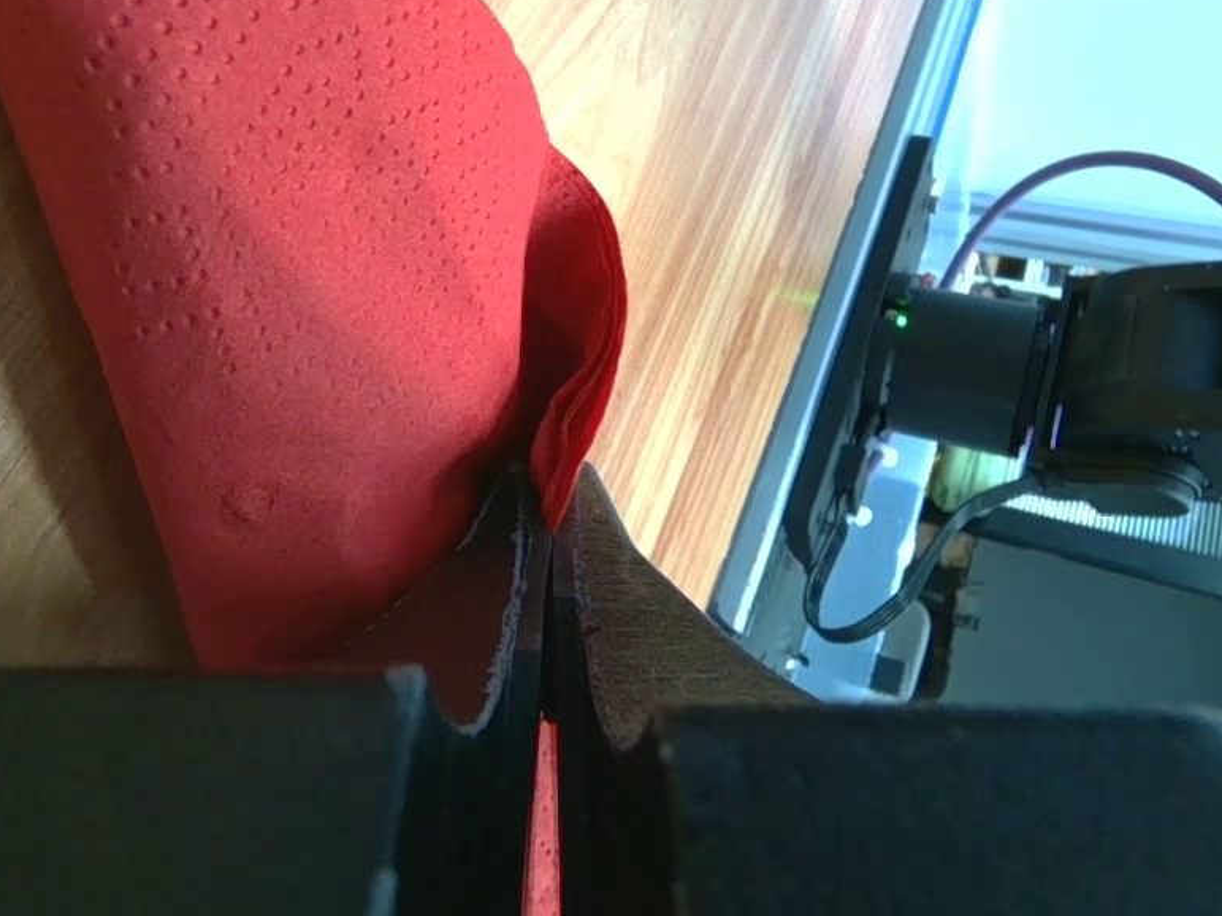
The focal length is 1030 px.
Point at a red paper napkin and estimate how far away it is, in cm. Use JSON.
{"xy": [339, 240], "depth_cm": 8.3}
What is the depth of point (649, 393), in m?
0.218
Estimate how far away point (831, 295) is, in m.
0.380
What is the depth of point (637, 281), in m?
0.198
